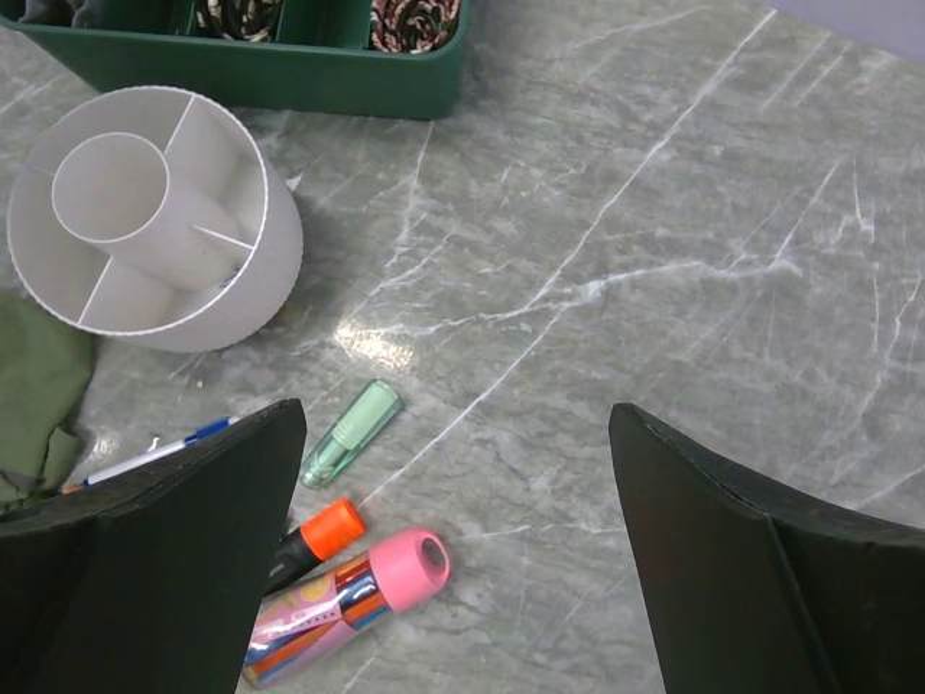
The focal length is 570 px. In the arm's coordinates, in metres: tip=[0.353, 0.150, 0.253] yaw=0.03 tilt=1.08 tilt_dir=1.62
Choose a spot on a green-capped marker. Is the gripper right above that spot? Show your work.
Green-capped marker: at (377, 404)
Spot straight below the gripper: (478, 442)
Error right in the picture ≈ -0.066 m
Error up in the picture ≈ 0.025 m
Picture right, in the arm's axes = (cos(yaw), sin(yaw)) = (cos(0.03), sin(0.03)) = (1.000, 0.030)
Picture up, in the arm's axes = (-sin(yaw), cos(yaw)) = (-0.030, 1.000)
Move = error right * picture right + error up * picture up = -0.066 * (1.000, 0.030) + 0.025 * (-0.030, 1.000) = (-0.067, 0.023) m
Goal = tip + move = (0.353, 0.150) + (-0.067, 0.023) = (0.286, 0.173) m
Length of the move = sqrt((-0.067)^2 + 0.023^2) = 0.071 m
Lined up (within 0.02 m)? 0.071 >= 0.02, so no
